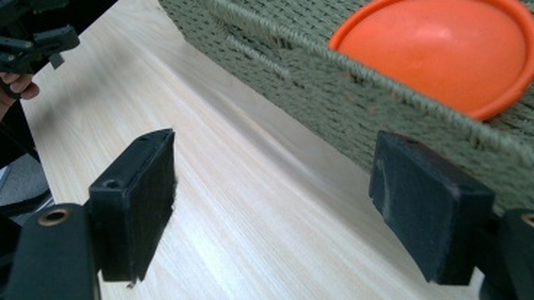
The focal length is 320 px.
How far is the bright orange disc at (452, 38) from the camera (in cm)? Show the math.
Actual size: about 14.0 cm
Opposite edges: (375, 0), (533, 78)
Apparent size = sqrt((533 - 375)^2 + (78 - 0)^2) = 176 px
Depth = focal length * actual size / apparent size = 320 * 14.0 / 176 = 25.5 cm
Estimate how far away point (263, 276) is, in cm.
23.4
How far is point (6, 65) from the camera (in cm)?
33.1
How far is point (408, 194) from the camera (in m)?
0.082
